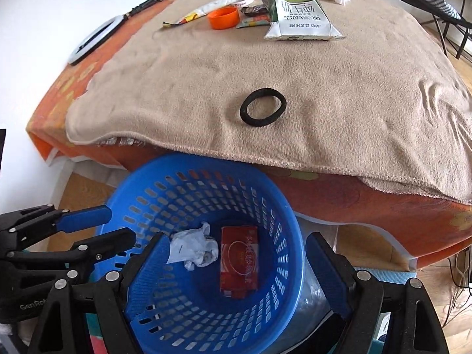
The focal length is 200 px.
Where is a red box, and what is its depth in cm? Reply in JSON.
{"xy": [240, 259], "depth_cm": 37.3}
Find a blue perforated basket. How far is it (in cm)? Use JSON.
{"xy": [188, 163], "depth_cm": 23.4}
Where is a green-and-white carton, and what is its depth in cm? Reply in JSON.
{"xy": [299, 14], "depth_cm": 16.8}
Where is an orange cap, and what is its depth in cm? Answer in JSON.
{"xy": [223, 18], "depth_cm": 20.8}
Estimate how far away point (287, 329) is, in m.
0.315
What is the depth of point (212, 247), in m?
0.383
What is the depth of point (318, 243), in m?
0.096
